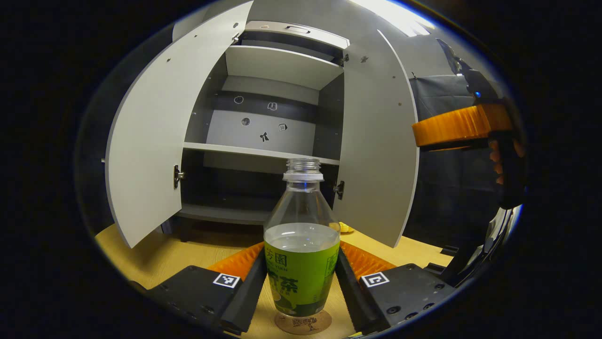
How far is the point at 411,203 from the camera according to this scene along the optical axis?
23.4cm

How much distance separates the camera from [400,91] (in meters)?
0.243

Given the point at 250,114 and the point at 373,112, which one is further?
the point at 250,114

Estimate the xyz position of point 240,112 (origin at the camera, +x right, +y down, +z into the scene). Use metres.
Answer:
(-0.274, -0.307, 0.602)

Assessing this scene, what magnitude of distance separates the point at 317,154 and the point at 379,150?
1.207ft

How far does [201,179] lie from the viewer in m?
0.541

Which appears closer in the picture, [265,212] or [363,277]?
[363,277]

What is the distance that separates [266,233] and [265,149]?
59.6 cm

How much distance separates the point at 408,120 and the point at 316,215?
11.74 inches

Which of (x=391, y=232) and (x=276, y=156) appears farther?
(x=276, y=156)

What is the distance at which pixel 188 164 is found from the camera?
388 mm

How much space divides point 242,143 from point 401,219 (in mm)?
649

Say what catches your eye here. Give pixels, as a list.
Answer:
- clear bottle (301,263)
- round brown coaster (303,323)

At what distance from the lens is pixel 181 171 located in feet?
1.083

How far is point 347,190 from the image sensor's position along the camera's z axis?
0.420 m

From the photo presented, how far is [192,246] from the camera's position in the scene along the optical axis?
0.333 m

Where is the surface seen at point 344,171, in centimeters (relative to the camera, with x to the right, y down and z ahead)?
(13.2, -0.1, 44.4)

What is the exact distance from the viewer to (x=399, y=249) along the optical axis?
1.407 ft
